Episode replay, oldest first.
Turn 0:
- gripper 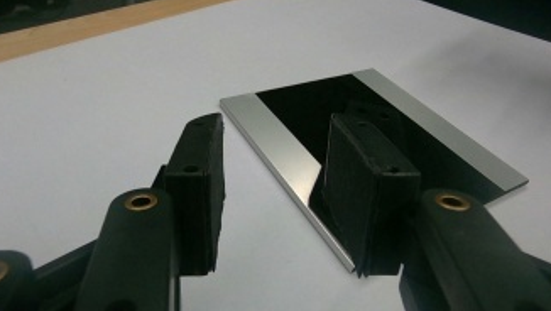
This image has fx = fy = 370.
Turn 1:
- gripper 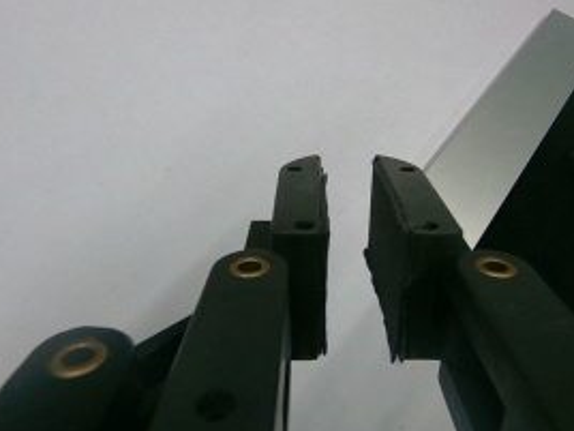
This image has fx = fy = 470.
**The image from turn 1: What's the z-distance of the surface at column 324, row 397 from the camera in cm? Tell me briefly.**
I'd say 13.2 centimeters.

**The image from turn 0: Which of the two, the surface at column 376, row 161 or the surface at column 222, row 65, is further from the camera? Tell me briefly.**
The surface at column 222, row 65 lies farther out.

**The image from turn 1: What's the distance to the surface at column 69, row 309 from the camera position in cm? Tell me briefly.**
The surface at column 69, row 309 sits about 14.3 centimeters away.

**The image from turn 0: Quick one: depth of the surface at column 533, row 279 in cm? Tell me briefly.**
It's roughly 5.6 centimeters from the lens.

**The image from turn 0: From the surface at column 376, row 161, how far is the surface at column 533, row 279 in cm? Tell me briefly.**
They're about 3.5 centimeters apart.

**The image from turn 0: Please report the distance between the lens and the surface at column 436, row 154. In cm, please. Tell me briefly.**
Its depth is about 27.2 centimeters.

